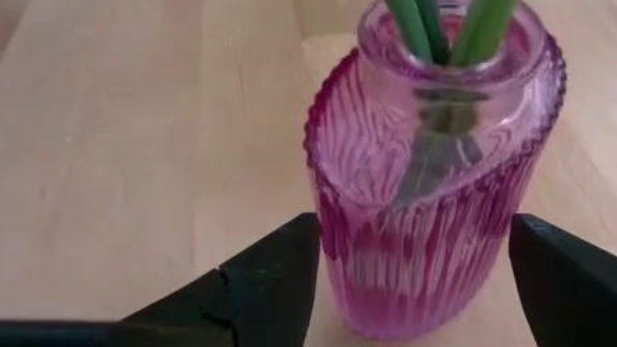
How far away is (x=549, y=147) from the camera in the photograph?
0.523 feet

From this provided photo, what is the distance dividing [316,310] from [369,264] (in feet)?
0.124

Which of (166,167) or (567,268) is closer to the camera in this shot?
(567,268)

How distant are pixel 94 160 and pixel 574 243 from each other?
165 mm

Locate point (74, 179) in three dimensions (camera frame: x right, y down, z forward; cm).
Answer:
(-8.5, 0.2, 17.5)

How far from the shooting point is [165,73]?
8.19 inches

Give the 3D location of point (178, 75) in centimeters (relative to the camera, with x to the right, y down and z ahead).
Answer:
(-5.7, -4.3, 20.6)

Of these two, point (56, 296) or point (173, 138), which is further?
point (173, 138)

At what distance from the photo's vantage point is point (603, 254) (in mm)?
76

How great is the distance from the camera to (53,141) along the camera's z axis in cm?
18.9

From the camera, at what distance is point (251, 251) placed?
86mm

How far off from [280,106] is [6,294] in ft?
0.361

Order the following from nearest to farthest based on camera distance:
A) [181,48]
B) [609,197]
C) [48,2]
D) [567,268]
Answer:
[567,268] → [609,197] → [181,48] → [48,2]

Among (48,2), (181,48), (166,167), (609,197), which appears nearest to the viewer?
(609,197)

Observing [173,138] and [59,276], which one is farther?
[173,138]

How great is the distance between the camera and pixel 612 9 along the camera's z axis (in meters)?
0.206

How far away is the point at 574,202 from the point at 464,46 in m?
0.092

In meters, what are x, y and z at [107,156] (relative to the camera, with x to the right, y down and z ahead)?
(-0.076, -0.007, 0.180)

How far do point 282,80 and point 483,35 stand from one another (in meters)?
0.125

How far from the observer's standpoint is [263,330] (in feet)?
0.236

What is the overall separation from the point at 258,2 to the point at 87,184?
126mm

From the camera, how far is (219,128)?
0.600ft

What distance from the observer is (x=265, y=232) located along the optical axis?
152 millimetres
